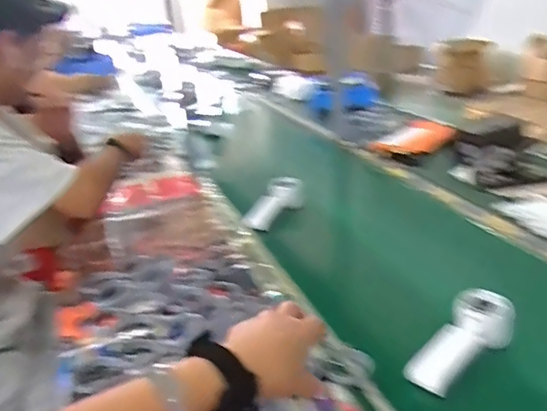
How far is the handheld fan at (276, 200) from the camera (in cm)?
117.3
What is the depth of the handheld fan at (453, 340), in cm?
68.0
